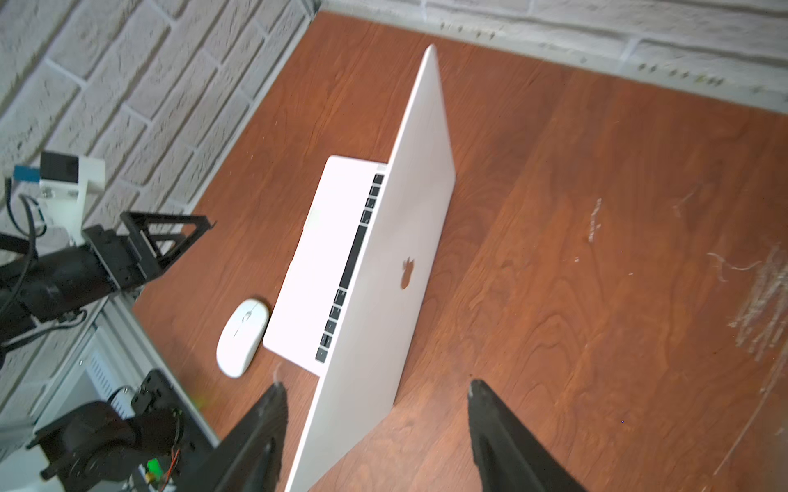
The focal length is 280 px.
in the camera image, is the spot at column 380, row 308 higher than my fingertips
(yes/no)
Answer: Yes.
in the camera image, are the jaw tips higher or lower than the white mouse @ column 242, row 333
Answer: The jaw tips are lower in the camera image.
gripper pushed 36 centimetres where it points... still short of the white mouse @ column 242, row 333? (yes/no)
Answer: No
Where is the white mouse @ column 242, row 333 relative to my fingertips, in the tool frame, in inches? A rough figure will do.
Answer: The fingertips will meet the white mouse @ column 242, row 333 after a gripper-frame move of 9 inches to the left, 9 inches down and 10 inches forward.
